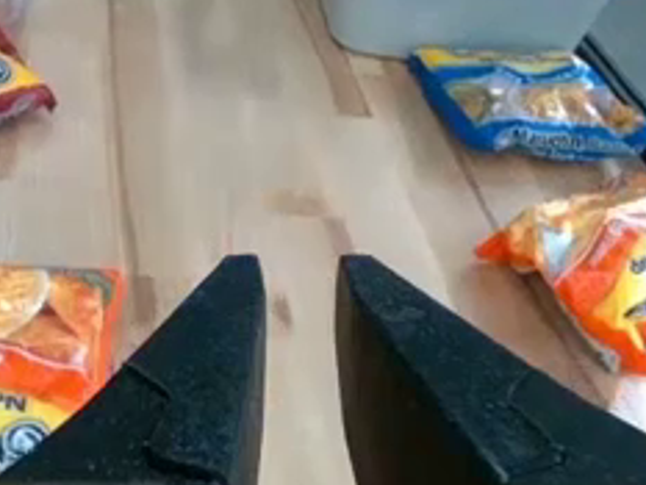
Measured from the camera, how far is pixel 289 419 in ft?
1.282

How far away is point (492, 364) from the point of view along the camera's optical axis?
78 millimetres

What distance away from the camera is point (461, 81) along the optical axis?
58.3cm

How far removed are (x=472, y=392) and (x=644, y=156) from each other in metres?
0.576

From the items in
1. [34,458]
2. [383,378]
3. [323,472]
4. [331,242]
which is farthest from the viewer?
[331,242]

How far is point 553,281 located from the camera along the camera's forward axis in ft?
1.515

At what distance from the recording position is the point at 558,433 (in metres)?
0.068

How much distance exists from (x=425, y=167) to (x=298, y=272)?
0.134 m

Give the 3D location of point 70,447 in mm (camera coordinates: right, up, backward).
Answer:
(-18, -14, -63)

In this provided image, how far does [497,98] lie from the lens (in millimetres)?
564

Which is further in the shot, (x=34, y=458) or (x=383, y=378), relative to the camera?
(x=383, y=378)

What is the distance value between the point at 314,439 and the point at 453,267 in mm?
144

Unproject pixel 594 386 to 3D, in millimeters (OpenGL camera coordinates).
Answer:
(128, -67, -454)

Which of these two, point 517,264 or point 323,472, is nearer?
point 323,472

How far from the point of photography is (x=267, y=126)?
542mm

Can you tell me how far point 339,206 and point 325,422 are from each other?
0.146 m

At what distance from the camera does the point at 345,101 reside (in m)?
0.581

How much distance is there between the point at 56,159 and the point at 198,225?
0.086m

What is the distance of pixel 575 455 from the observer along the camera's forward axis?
2.55 inches

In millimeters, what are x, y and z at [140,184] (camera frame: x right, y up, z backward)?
(-98, 31, -473)

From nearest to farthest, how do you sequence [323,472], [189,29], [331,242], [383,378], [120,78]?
1. [383,378]
2. [323,472]
3. [331,242]
4. [120,78]
5. [189,29]

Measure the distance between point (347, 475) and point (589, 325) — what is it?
0.481 feet

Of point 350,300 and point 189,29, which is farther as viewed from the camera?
point 189,29
